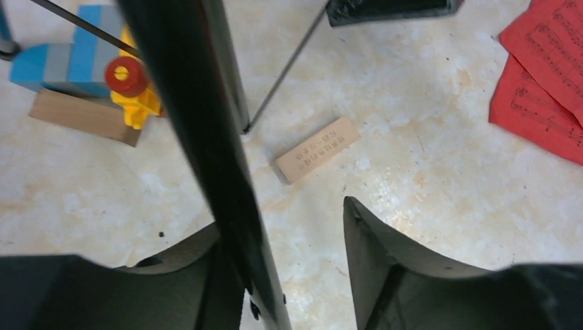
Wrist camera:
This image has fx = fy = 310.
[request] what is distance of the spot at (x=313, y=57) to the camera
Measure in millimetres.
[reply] About 289 mm
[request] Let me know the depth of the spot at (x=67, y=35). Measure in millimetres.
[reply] About 277 mm
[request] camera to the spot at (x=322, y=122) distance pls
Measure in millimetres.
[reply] About 280 mm
